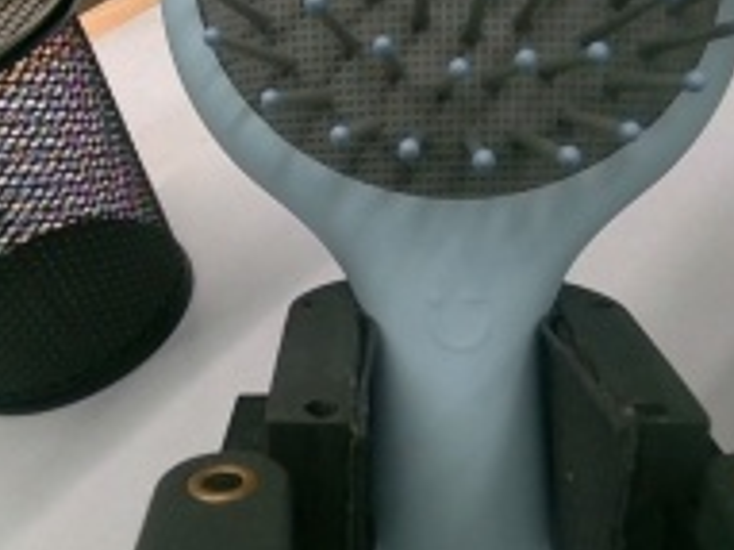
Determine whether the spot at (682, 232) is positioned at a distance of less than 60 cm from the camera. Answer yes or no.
Yes.
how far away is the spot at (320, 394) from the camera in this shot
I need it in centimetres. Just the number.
8
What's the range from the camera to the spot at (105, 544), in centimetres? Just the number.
20
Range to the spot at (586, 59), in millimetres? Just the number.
82
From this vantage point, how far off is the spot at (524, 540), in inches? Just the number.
3
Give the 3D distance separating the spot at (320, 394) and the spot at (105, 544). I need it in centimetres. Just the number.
14
